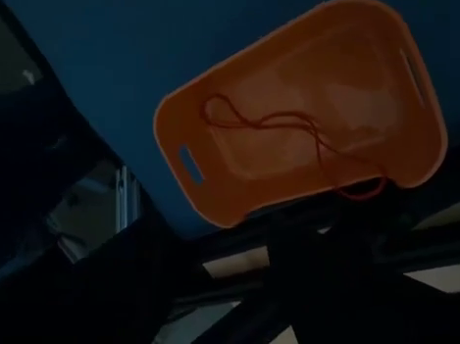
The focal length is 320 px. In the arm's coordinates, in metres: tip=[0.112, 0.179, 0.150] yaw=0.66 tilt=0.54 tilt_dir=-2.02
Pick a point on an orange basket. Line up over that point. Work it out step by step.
Orange basket: at (334, 69)
Spot straight below the gripper: (302, 92)
Offset right in the image ≈ 0.017 m
Offset up in the image ≈ 0.017 m
Image right, in the arm's axes = (cos(yaw), sin(yaw)) = (cos(0.66), sin(0.66)) = (0.790, 0.613)
Image up, in the arm's axes = (-sin(yaw), cos(yaw)) = (-0.613, 0.790)
Move = offset right * image right + offset up * image up = 0.017 * (0.790, 0.613) + 0.017 * (-0.613, 0.790) = (0.003, 0.024) m
Goal = tip + move = (0.112, 0.179) + (0.003, 0.024) = (0.115, 0.203) m
Distance to move = sqrt(0.003^2 + 0.024^2) = 0.024 m
Lined up before the move (within 0.02 m)? 0.024 >= 0.02, so no
